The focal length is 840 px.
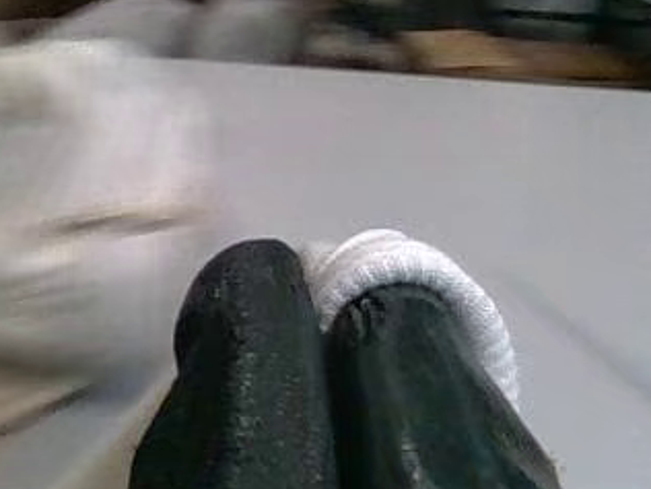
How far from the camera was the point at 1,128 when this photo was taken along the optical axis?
33.5 cm

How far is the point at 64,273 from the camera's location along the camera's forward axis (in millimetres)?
308

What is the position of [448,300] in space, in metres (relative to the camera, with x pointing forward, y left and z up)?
(0.089, -0.013, -0.006)

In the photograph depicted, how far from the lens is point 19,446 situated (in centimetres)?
31.7

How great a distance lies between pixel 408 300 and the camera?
0.267 ft

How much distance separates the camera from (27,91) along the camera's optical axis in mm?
354

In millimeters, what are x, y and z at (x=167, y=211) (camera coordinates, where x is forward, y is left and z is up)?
(348, 66, 14)

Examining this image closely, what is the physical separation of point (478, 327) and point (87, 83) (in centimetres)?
32.2

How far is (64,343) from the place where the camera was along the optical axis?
0.306m

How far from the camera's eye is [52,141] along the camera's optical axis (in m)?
0.344

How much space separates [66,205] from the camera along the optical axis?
332 millimetres

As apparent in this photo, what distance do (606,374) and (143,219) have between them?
23.4 centimetres

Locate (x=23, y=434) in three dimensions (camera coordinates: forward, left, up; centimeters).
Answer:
(32.3, 11.9, -7.5)

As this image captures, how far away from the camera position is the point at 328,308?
0.083 m
